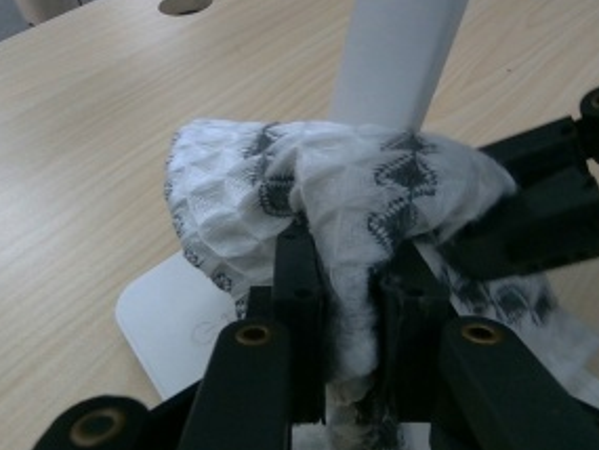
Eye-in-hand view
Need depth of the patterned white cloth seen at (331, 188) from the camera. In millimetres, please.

84 millimetres.

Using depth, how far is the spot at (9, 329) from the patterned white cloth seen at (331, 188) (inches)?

7.6 inches.

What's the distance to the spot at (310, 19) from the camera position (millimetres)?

376 millimetres.

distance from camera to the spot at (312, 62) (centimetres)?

33.5 centimetres.

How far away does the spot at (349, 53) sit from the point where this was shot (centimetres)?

15.8 centimetres.

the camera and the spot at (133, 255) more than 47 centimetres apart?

No.

